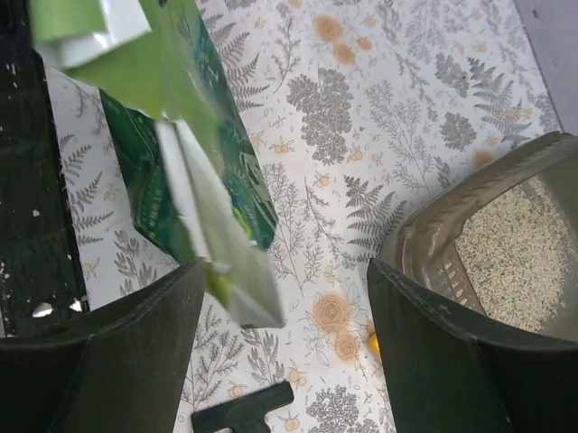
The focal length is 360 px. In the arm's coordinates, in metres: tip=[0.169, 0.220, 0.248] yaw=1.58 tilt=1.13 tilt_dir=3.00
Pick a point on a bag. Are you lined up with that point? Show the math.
Bag: pixel (230, 280)
Going straight down, the gripper lands at: (222, 288)
Gap right in the picture ≈ -0.019 m (measured parallel to the ground, though from here the point appears right of the landing spot)
Gap up in the picture ≈ -0.004 m
Picture right, in the arm's axes = (cos(yaw), sin(yaw)) = (cos(1.58), sin(1.58)) = (-0.009, 1.000)
Picture up, in the arm's axes = (-sin(yaw), cos(yaw)) = (-1.000, -0.009)
Move = gap right · picture right + gap up · picture up = -0.019 · (-0.009, 1.000) + (-0.004) · (-1.000, -0.009) = (0.004, -0.019) m
Goal = tip + move = (0.169, 0.220) + (0.004, -0.019) = (0.173, 0.201) m
Distance to move = √(0.004² + (-0.019)²) = 0.019 m
Lined up (within 0.02 m)? 0.019 < 0.02, so yes
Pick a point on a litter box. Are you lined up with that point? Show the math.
Litter box: pixel (424, 244)
Going straight down, the gripper lands at: (222, 288)
Gap right in the picture ≈ 0.183 m
Gap up in the picture ≈ 0.042 m
Picture right, in the arm's axes = (cos(yaw), sin(yaw)) = (cos(1.58), sin(1.58)) = (-0.009, 1.000)
Picture up, in the arm's axes = (-sin(yaw), cos(yaw)) = (-1.000, -0.009)
Move = gap right · picture right + gap up · picture up = 0.183 · (-0.009, 1.000) + 0.042 · (-1.000, -0.009) = (-0.044, 0.183) m
Goal = tip + move = (0.169, 0.220) + (-0.044, 0.183) = (0.125, 0.403) m
Distance to move = √((-0.044)² + 0.183²) = 0.188 m
Lined up (within 0.02 m)? 0.188 ≥ 0.02, so no
